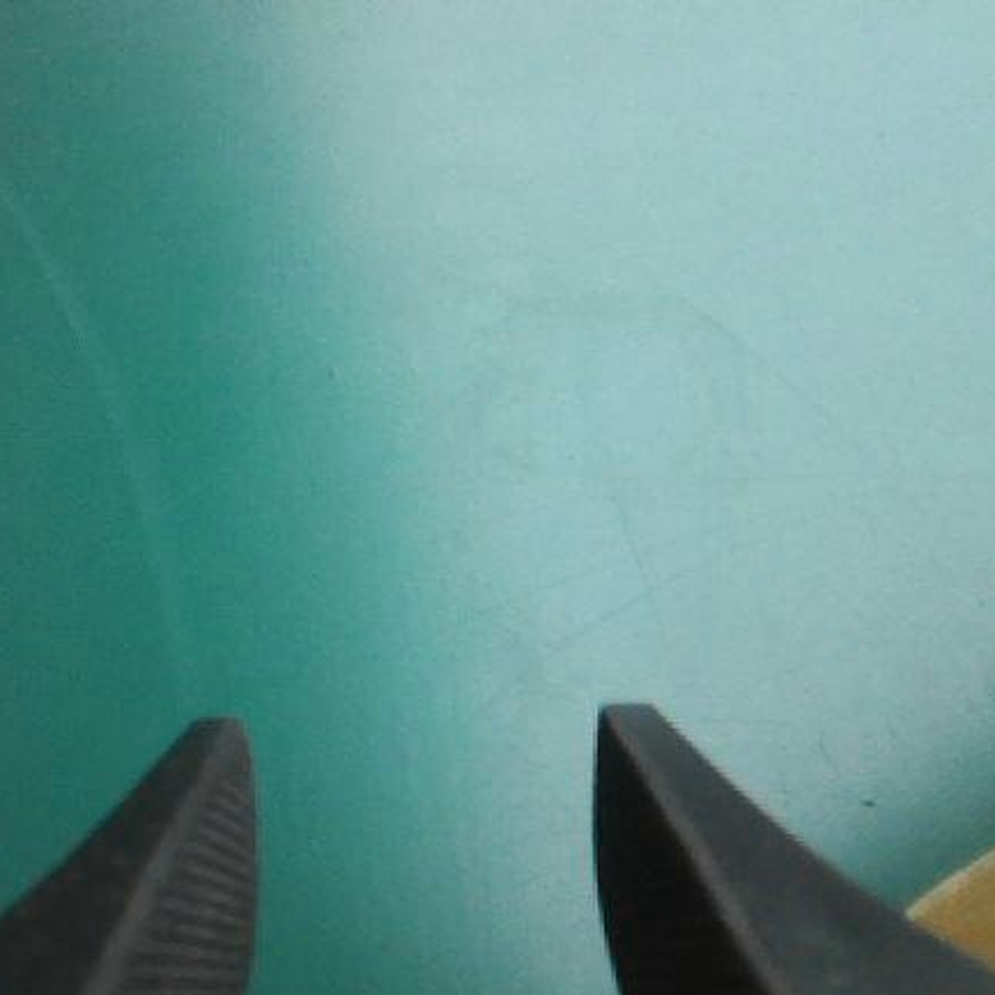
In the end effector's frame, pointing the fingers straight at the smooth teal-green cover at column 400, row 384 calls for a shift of 0.2 centimetres to the left and 3.5 centimetres down.
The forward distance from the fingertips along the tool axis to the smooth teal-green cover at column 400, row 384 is 29.5 centimetres.
